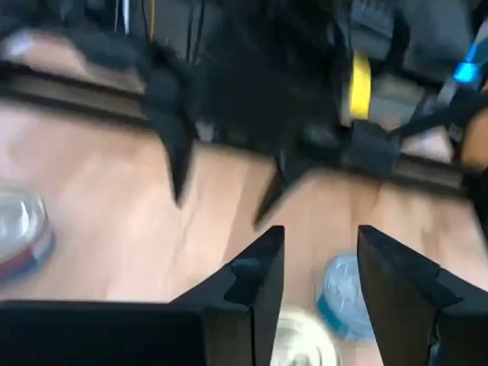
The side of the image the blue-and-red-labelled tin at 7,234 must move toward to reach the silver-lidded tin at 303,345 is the right.
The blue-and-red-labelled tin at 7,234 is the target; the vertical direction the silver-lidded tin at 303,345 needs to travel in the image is up.
